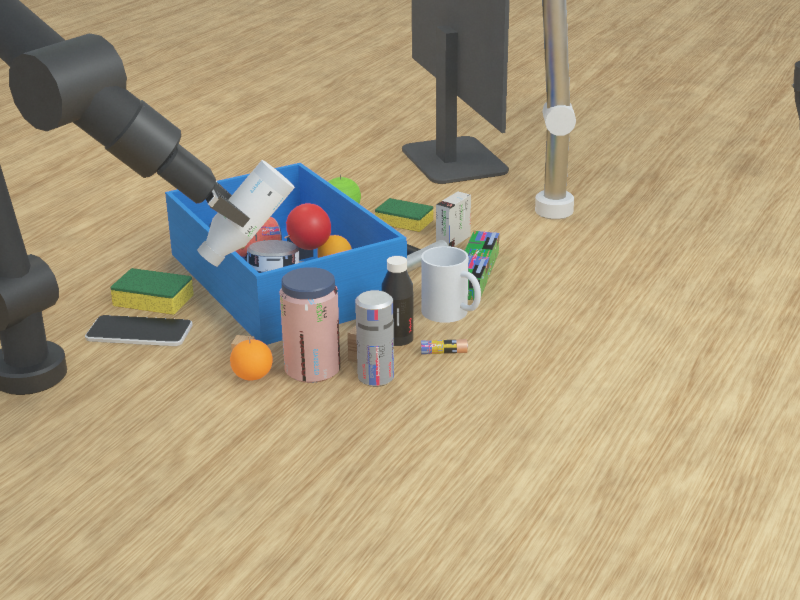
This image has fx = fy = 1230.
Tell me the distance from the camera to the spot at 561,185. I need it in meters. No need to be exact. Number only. 2.3
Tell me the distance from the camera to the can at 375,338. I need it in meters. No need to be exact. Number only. 1.7
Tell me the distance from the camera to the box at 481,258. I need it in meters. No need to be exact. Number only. 2.1
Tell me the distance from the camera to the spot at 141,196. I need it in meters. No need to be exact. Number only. 2.4
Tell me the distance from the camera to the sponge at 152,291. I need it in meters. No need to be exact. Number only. 2.0
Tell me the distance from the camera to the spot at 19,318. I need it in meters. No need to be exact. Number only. 1.7
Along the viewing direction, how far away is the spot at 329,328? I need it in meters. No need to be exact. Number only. 1.8
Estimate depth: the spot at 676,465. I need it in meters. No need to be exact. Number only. 1.6
